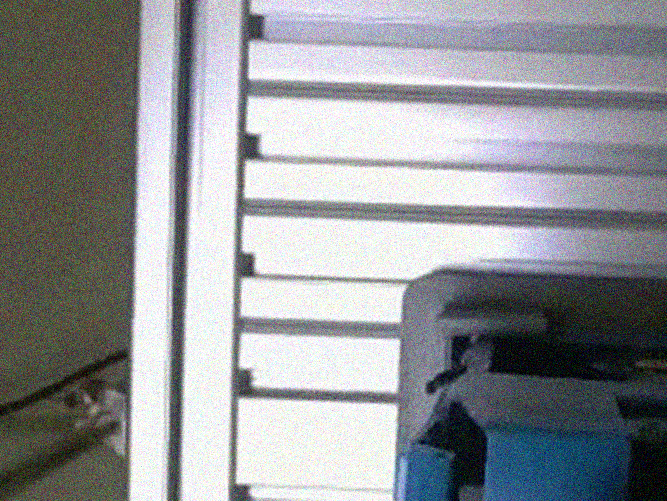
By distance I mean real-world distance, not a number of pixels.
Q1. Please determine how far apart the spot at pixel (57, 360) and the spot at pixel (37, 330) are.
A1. 4.2 centimeters

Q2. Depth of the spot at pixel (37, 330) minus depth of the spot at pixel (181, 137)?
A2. 87.6 centimeters

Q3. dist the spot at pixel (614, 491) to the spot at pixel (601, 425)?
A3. 1.3 centimeters

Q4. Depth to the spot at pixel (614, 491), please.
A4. 17.9 centimeters

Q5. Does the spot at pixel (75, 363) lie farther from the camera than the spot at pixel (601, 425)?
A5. Yes

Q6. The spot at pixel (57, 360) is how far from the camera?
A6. 122.6 centimeters

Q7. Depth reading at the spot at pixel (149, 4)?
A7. 35.6 centimeters

